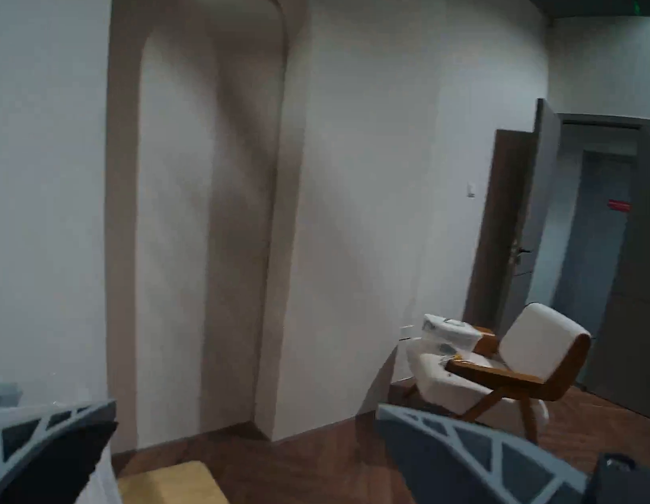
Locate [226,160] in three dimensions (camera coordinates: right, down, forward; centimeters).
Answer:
(-40.8, -39.8, 164.2)

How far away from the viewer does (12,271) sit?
1.02 meters

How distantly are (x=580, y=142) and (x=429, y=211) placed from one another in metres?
3.39

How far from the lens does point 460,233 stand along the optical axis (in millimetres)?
2924

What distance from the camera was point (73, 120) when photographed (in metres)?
1.07

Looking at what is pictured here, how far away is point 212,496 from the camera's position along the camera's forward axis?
21.17 inches

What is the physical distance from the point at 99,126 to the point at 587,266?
17.491 ft

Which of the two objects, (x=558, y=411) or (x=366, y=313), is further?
(x=558, y=411)

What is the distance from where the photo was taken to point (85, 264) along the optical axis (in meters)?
1.16

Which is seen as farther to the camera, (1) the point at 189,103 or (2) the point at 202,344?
(2) the point at 202,344

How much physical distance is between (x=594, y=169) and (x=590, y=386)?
2.78 meters

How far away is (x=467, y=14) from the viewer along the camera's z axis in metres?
2.59

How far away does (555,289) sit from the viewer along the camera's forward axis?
512.4cm

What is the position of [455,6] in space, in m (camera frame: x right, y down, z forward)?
(0.857, -1.562, 2.502)

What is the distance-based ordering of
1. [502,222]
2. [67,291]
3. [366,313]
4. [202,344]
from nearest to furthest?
[67,291] < [202,344] < [366,313] < [502,222]

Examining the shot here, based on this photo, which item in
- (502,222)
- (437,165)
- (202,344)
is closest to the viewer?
(202,344)

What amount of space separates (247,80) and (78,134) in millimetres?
792

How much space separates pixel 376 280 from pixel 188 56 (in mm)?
1380

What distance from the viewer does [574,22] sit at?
3.18 m

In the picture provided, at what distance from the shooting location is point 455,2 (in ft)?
8.18

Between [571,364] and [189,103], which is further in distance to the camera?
[571,364]

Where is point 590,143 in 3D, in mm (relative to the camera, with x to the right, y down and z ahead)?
(3186, -1317, 4706)

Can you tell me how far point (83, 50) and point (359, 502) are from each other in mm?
1959
